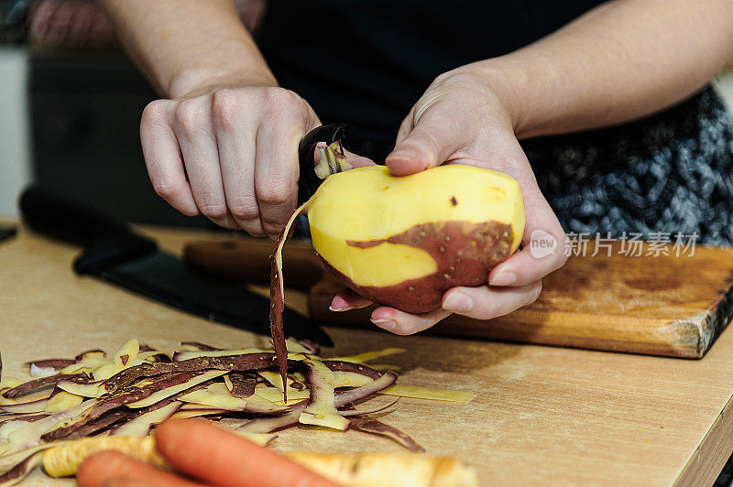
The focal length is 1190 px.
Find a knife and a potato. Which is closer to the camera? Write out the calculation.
Knife: pixel (152, 266), depth ≈ 79.7 cm
Potato: pixel (416, 230), depth ≈ 56.2 cm
Compare the depths: 56.2 < 79.7
Answer: potato
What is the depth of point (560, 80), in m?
0.697
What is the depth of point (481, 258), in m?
0.566
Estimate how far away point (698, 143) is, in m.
0.828
